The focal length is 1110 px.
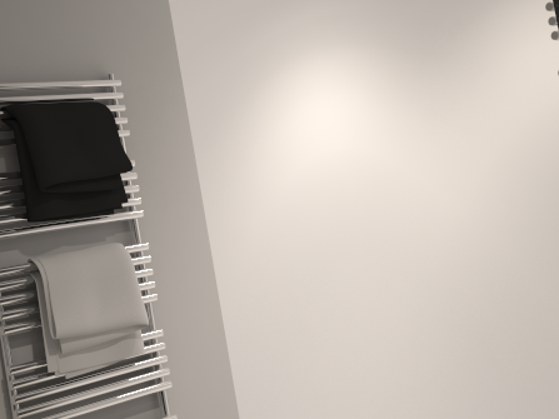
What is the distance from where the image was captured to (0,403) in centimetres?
269

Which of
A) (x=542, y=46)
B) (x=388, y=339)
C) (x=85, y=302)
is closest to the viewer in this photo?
(x=85, y=302)

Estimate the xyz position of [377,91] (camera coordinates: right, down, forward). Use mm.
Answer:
(389, -469, 4388)

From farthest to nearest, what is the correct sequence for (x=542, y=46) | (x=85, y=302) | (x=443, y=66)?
(x=443, y=66) → (x=542, y=46) → (x=85, y=302)

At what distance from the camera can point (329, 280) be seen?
468 centimetres

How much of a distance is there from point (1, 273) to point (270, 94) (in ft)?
7.52

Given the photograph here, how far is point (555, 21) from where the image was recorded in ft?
8.38

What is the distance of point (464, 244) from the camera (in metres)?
4.18

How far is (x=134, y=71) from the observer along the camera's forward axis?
122 inches

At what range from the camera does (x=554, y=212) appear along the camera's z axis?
390 cm

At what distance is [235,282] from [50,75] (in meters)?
2.31

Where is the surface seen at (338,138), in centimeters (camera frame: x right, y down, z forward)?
(24, -29, 455)

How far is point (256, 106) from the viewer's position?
4.86 metres

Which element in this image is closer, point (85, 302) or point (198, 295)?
point (85, 302)

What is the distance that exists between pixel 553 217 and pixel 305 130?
47.6 inches

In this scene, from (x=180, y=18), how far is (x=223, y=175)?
77 cm

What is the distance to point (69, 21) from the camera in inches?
117

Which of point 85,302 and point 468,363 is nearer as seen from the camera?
point 85,302

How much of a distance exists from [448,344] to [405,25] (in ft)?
4.08

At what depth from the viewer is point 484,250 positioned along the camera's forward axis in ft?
13.5

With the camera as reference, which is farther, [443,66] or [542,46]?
[443,66]

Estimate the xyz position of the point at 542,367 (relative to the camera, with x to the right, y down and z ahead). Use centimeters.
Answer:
(95, 57, 401)

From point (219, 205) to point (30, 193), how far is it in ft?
7.86
